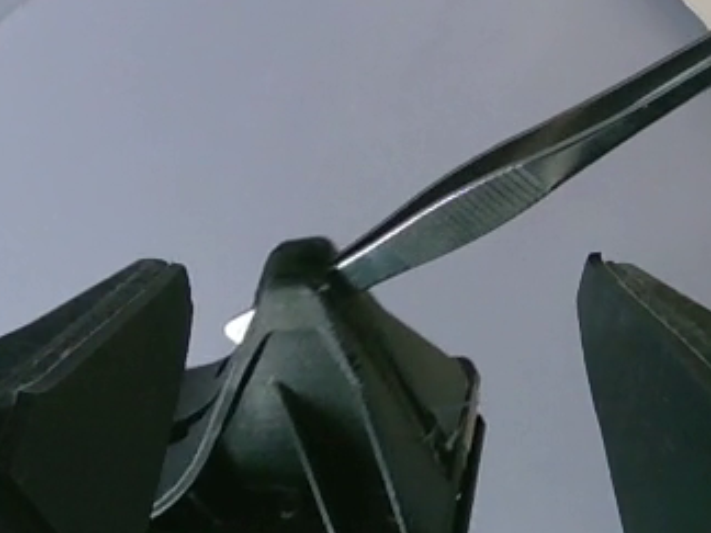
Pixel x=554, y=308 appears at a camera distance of 0.684 m.
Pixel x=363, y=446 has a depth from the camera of 0.205 m.
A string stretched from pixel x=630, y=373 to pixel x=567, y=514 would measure 0.600 m.
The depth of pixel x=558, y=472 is 0.685 m.
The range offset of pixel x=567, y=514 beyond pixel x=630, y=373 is 0.560 m.
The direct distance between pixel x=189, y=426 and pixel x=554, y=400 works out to 0.483 m.
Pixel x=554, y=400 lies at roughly 0.685 m from the camera.
